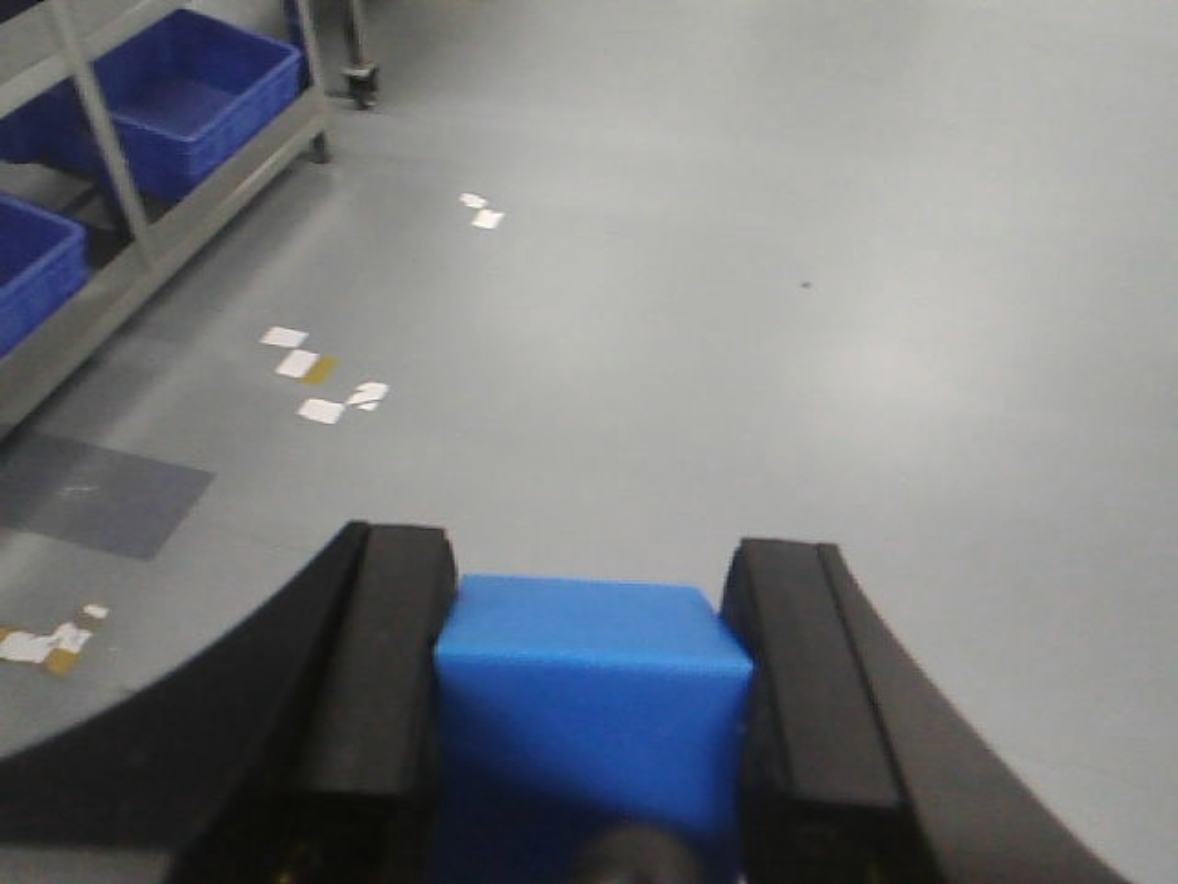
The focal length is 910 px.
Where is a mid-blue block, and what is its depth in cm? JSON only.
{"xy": [589, 709], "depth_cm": 10.3}
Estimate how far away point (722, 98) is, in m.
2.37
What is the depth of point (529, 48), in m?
2.56
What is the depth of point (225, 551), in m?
1.25
